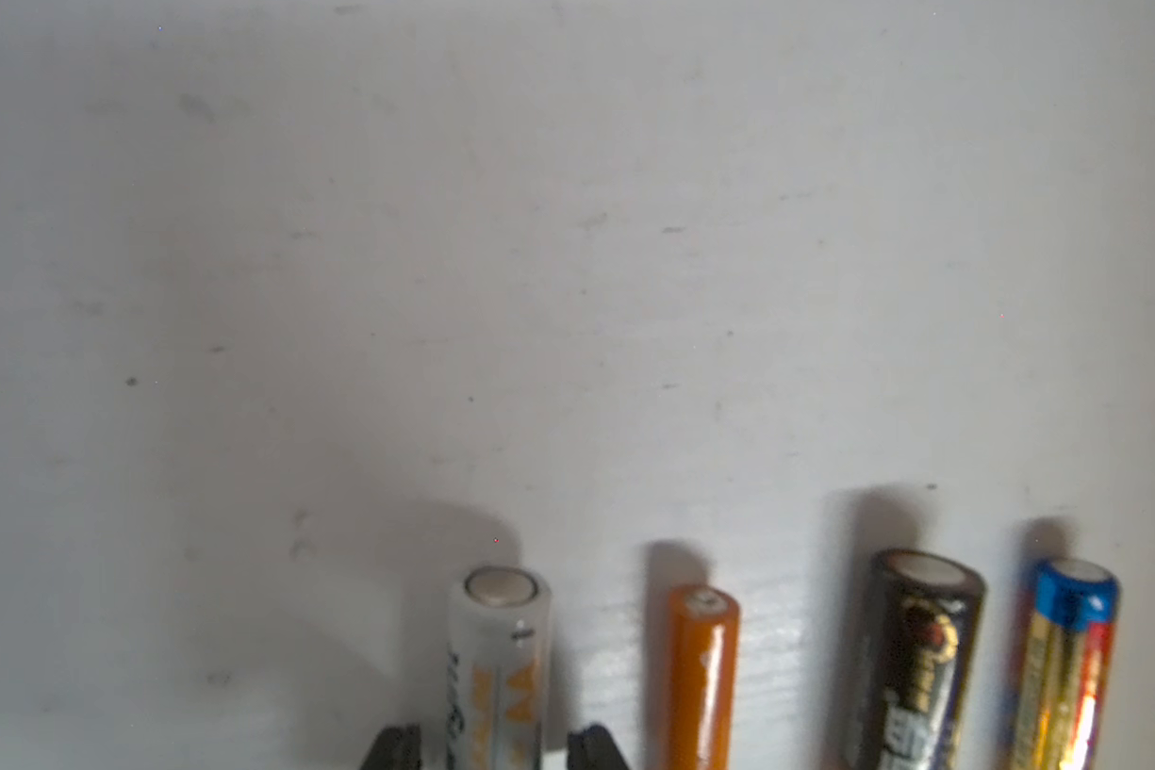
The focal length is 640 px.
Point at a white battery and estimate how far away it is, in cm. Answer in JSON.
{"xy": [494, 673], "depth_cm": 8.0}
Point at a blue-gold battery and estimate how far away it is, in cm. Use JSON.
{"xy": [1060, 700], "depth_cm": 9.9}
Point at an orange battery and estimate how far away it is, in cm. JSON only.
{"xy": [703, 719], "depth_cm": 9.2}
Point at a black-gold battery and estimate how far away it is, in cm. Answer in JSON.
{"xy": [905, 719], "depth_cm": 9.2}
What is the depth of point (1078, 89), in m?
0.086
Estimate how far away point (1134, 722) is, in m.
0.111
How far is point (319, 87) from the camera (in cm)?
7.8
